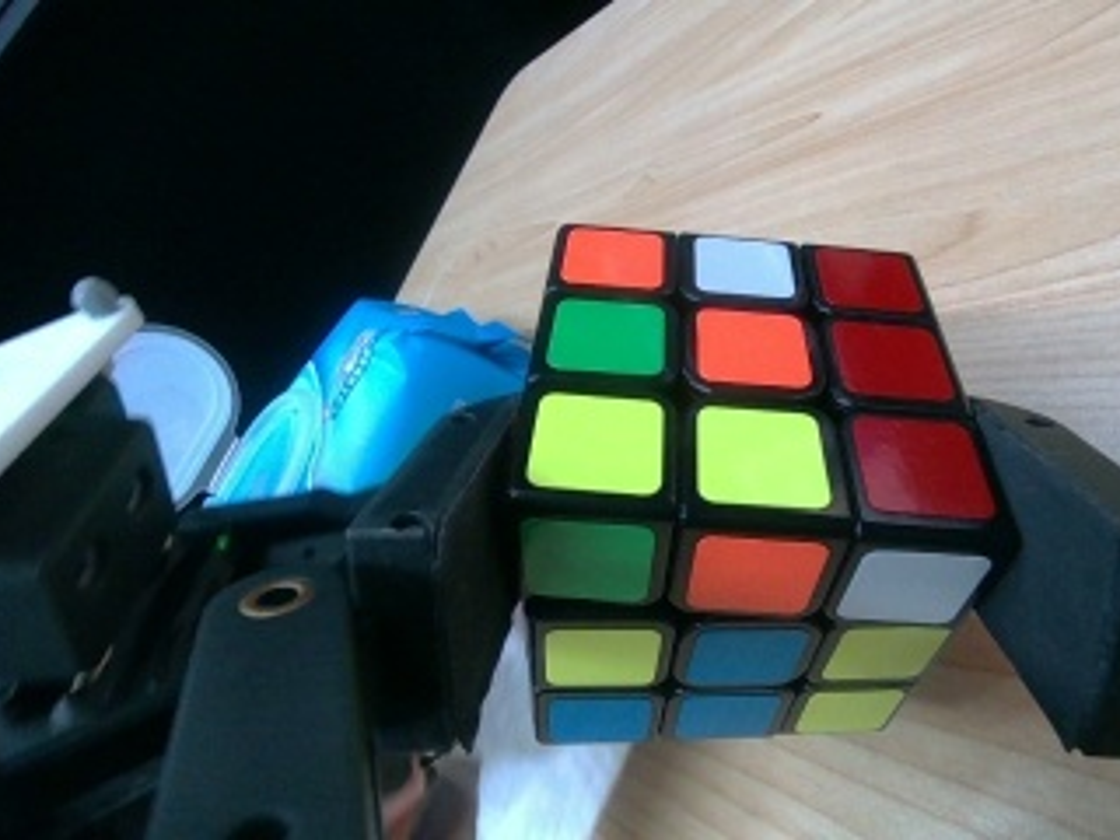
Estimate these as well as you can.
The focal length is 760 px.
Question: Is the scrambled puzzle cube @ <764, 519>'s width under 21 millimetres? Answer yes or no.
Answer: No

